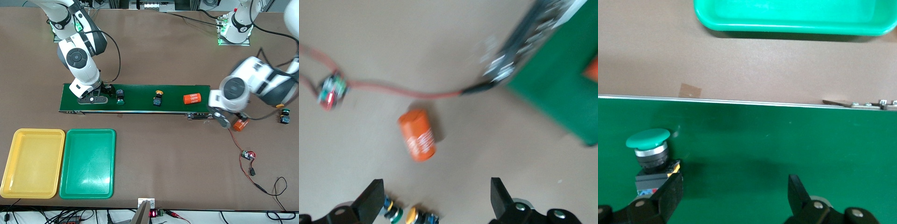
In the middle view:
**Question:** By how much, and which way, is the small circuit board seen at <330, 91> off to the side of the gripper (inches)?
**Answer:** 7 inches to the left.

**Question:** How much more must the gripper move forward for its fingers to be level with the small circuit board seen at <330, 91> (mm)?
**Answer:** 144 millimeters.

